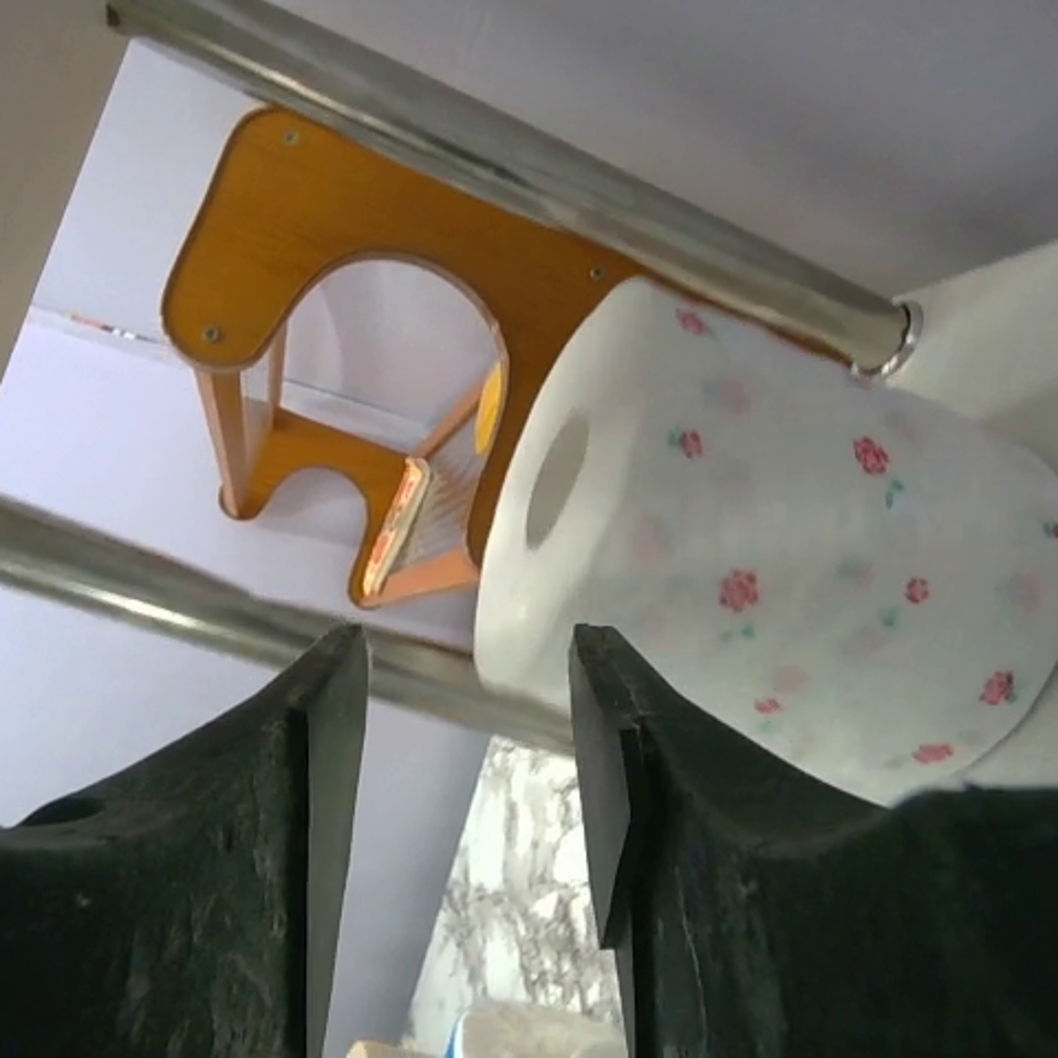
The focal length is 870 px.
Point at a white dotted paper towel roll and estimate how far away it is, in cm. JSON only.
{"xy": [836, 560], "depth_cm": 18.3}
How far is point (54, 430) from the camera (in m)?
0.757
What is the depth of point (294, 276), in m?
0.331
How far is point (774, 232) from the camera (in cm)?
33.5
